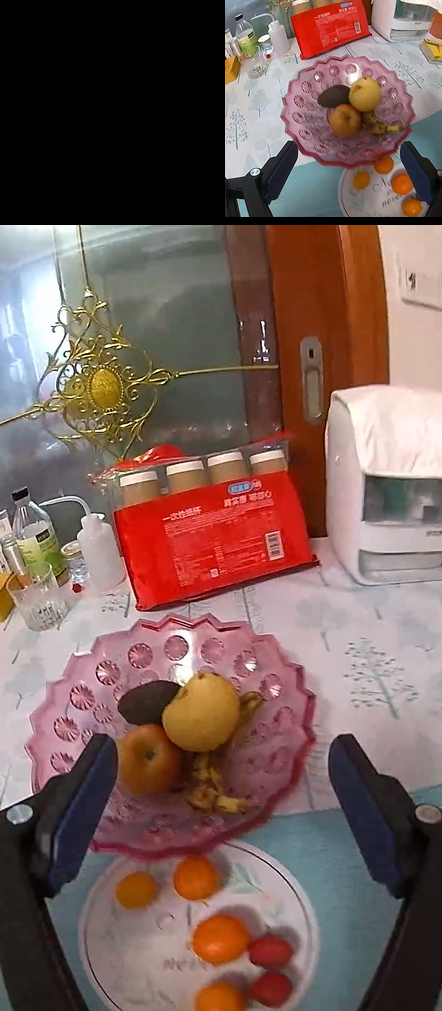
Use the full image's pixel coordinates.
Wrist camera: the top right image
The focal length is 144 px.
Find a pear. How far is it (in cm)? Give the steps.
Location: (365, 94)
Opposite edges: (354, 107), (376, 81)
Apparent size = √((376 - 354)² + (107 - 81)²) = 34 px
True size ≈ 7.0 cm
Depth = focal length · true size / apparent size = 144 · 7.0 / 34 = 29.6 cm
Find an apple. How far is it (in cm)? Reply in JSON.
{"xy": [345, 120], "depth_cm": 27.5}
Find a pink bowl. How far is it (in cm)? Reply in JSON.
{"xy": [306, 109], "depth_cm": 31.5}
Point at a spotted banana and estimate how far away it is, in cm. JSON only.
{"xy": [377, 125], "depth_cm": 27.6}
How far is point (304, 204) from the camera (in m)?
0.228
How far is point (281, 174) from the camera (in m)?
0.079
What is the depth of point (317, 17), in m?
0.375
